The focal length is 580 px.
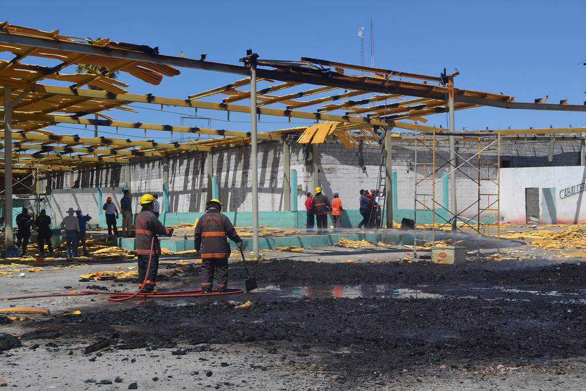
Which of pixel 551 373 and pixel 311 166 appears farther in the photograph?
pixel 311 166

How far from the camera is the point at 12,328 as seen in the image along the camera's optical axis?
23.4 feet

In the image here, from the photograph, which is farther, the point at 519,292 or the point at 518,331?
the point at 519,292

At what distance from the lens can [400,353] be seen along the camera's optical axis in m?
5.77

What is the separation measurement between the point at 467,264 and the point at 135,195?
91.4 ft

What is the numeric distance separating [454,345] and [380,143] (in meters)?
19.1

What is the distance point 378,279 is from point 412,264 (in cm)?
274

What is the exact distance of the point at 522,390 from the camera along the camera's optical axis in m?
4.65

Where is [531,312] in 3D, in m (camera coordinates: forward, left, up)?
(7.72, -3.20, -1.57)

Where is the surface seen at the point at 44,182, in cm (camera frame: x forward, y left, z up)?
(5259, 2273, 120)

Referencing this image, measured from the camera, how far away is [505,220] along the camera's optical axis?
30.8 metres

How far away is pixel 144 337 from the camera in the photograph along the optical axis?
6516 millimetres

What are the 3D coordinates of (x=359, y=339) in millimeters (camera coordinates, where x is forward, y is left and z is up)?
(6328, -733, -1580)

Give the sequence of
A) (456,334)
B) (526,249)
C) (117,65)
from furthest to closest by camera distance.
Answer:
1. (526,249)
2. (117,65)
3. (456,334)

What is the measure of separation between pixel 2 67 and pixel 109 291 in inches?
284

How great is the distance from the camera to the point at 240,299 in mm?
9477

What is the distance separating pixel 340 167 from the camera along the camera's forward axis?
26.6 m

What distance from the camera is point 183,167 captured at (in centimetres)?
3394

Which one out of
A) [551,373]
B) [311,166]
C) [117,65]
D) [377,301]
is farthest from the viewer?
[311,166]

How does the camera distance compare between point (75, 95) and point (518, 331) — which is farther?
point (75, 95)

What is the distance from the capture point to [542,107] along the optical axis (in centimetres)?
2111

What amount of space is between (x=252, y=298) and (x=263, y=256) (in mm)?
6862

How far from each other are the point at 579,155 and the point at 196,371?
35552 mm
